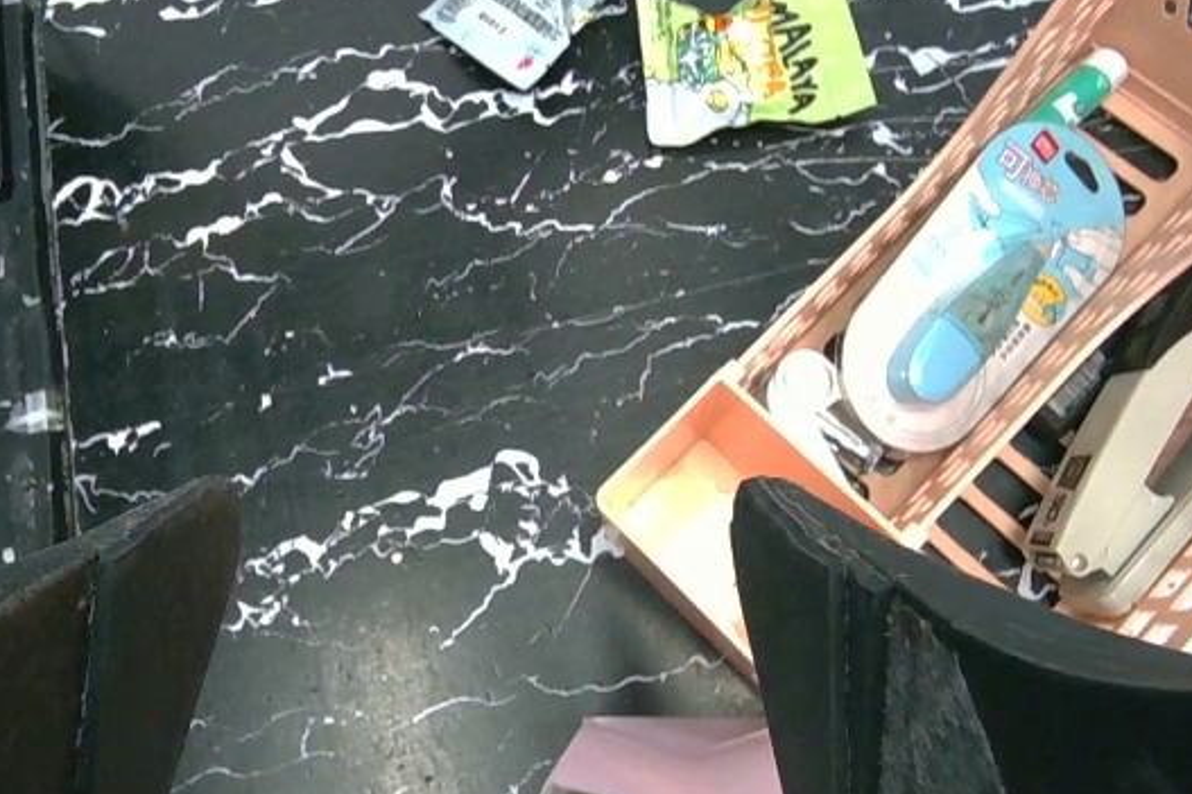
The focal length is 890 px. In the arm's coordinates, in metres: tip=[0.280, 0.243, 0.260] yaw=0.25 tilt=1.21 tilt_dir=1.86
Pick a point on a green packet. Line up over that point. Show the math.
Green packet: at (783, 57)
Where the gripper would land: (566, 613)
Offset right in the image ≈ 0.111 m
Offset up in the image ≈ 0.251 m
Image right, in the arm's axes = (cos(yaw), sin(yaw)) = (cos(0.25), sin(0.25)) = (0.969, 0.247)
Image up, in the arm's axes = (-sin(yaw), cos(yaw)) = (-0.247, 0.969)
Move = offset right × image right + offset up × image up = 0.111 × (0.969, 0.247) + 0.251 × (-0.247, 0.969) = (0.046, 0.271) m
Target = tip + move = (0.280, 0.243) + (0.046, 0.271) = (0.326, 0.514) m
Distance to move = √(0.046² + 0.271²) = 0.275 m
Lined up before the move (within 0.02 m)? 0.275 ≥ 0.02, so no
